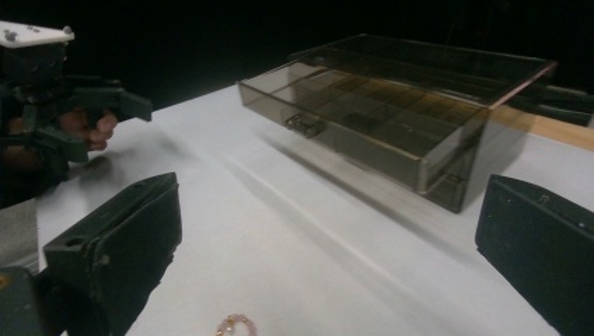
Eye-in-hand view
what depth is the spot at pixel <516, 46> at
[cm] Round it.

About 176 cm.

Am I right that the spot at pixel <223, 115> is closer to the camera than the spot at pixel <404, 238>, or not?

No.

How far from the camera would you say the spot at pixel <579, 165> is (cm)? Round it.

About 31 cm.

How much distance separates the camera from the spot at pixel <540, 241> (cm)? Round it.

About 7 cm.

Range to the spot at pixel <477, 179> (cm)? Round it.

About 26 cm.

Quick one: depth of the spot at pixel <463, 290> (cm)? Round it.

About 21 cm.

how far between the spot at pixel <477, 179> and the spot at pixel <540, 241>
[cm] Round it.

About 22 cm.

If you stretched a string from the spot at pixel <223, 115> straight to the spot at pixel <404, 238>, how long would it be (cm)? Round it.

About 35 cm.

